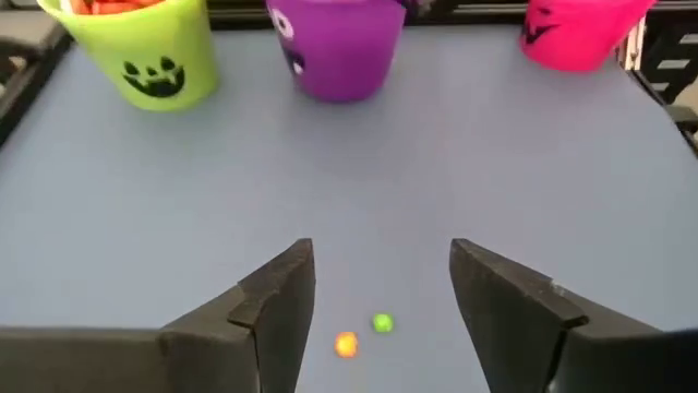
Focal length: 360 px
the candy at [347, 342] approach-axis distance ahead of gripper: 107 millimeters.
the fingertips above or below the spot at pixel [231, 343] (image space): Above.
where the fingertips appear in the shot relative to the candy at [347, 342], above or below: Above.
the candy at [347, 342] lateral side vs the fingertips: Left.
